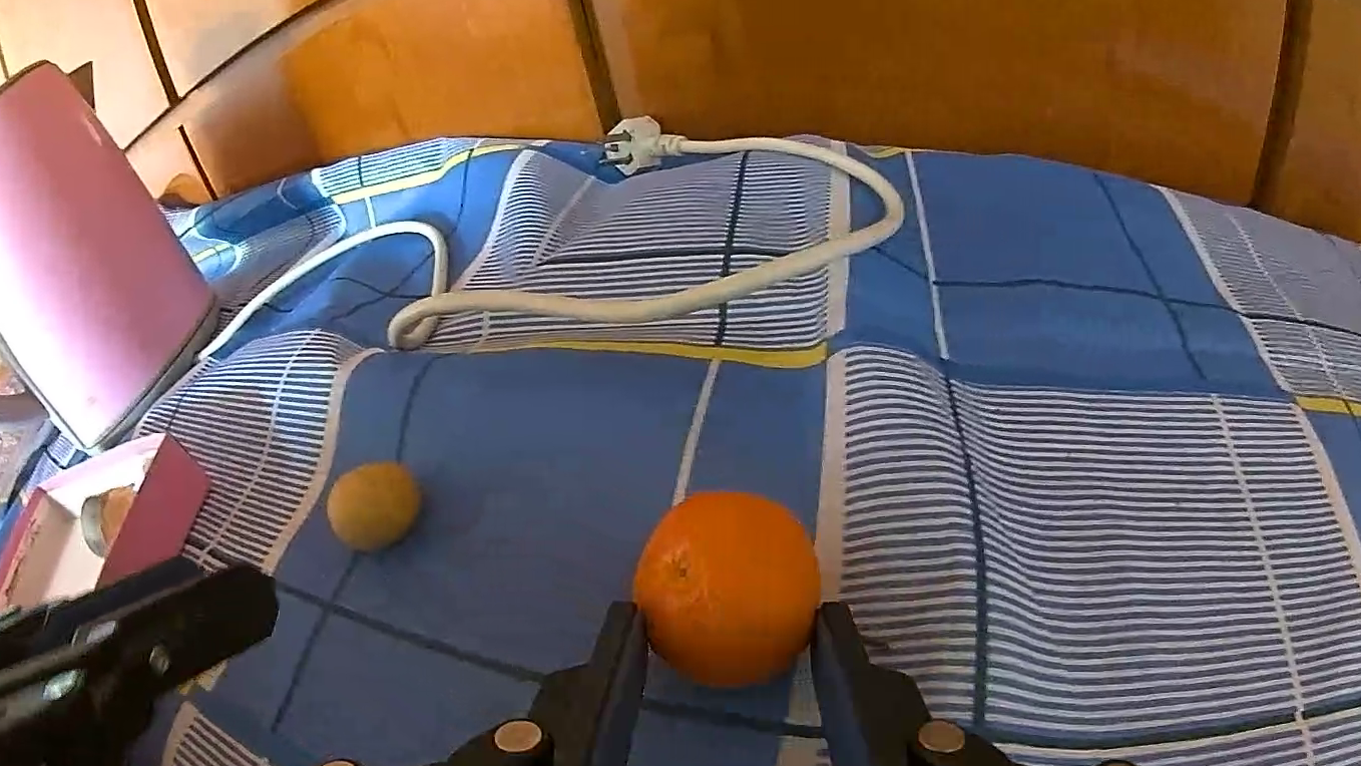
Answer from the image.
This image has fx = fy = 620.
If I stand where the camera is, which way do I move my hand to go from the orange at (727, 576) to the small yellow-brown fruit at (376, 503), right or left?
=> left
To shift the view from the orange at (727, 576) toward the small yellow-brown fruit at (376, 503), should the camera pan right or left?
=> left
